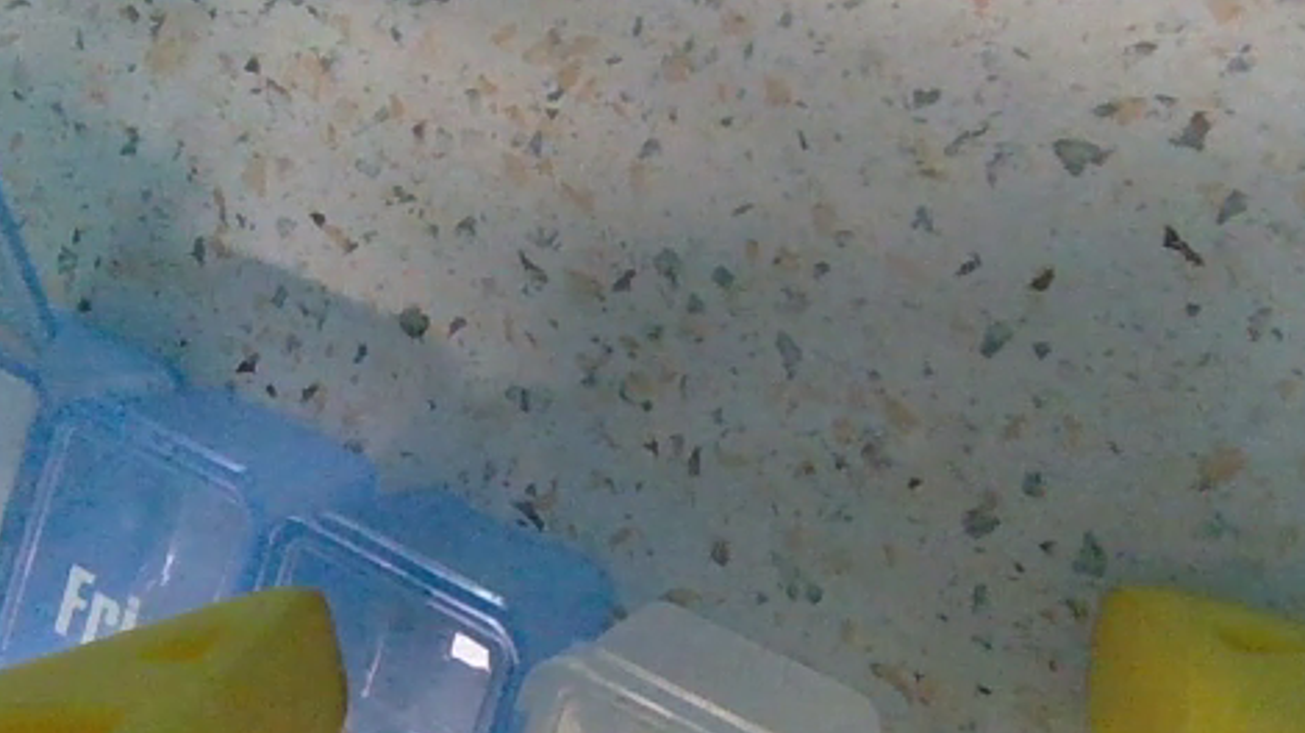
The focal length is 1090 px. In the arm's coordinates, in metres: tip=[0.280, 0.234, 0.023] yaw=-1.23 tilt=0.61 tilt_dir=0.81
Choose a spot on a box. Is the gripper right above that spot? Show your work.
Box: pixel (387, 634)
Where the gripper would land: (714, 642)
Error right in the image ≈ -0.028 m
Error up in the image ≈ 0.001 m
Image right, in the arm's axes = (cos(yaw), sin(yaw)) = (cos(-1.23), sin(-1.23)) = (0.334, -0.942)
Image up, in the arm's axes = (-sin(yaw), cos(yaw)) = (0.942, 0.334)
Move = error right × image right + error up × image up = -0.028 × (0.334, -0.942) + 0.001 × (0.942, 0.334) = (-0.008, 0.027) m
Target = tip + move = (0.280, 0.234) + (-0.008, 0.027) = (0.272, 0.261) m
Length of the move = √((-0.008)² + 0.027²) = 0.028 m
Lined up (within 0.02 m)? 0.028 ≥ 0.02, so no
